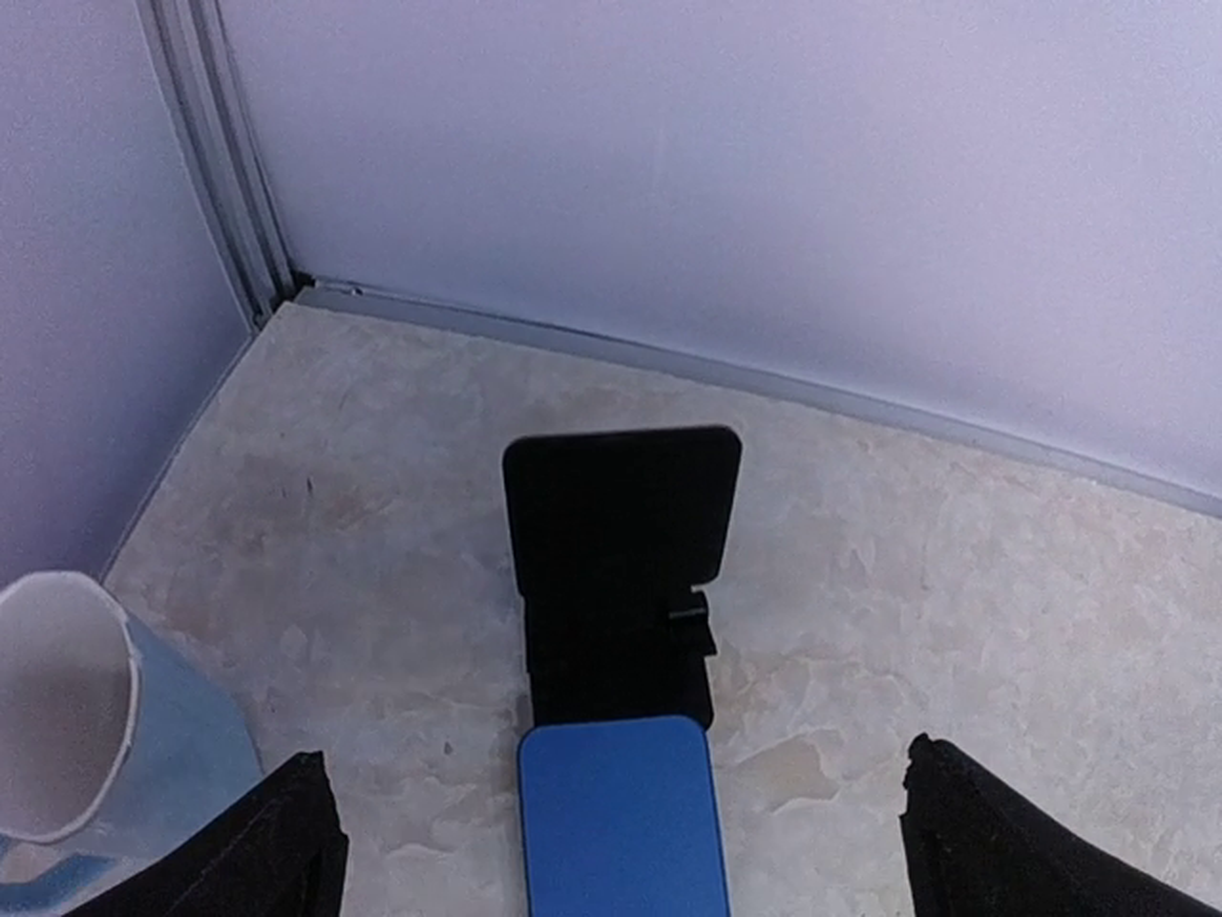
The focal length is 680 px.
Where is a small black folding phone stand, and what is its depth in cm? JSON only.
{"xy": [617, 514], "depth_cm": 20.1}
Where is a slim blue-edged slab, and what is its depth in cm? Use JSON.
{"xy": [621, 835], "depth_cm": 21.7}
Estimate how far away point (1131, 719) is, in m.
0.253
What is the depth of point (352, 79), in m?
0.290
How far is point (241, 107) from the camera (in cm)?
30.9
